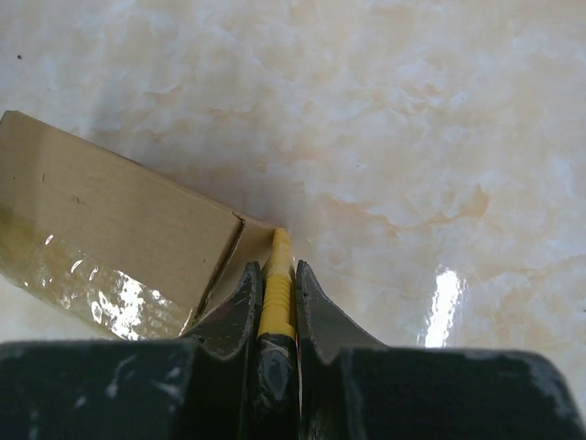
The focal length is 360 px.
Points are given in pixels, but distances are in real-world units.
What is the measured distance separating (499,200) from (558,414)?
21.2 centimetres

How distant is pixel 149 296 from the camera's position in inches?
5.08

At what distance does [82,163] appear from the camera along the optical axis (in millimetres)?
137

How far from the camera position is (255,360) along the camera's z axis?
0.08 meters

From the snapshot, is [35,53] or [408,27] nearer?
[408,27]

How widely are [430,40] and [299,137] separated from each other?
0.337ft

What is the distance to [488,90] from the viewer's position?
8.62 inches

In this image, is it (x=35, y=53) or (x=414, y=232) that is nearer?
(x=414, y=232)

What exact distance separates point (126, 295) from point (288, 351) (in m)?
0.08

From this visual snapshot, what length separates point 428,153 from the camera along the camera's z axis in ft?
0.72

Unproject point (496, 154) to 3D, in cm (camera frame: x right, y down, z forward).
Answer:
(12.4, -4.2, 21.6)

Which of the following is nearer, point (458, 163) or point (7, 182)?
point (7, 182)

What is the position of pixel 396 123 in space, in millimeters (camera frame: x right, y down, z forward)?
(65, -63, 225)

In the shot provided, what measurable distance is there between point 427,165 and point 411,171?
0.033 feet

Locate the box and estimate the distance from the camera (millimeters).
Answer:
[110, 229], 133 millimeters

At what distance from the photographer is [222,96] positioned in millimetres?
241

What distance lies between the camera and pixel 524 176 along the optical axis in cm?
21.3

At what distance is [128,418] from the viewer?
1.19 inches
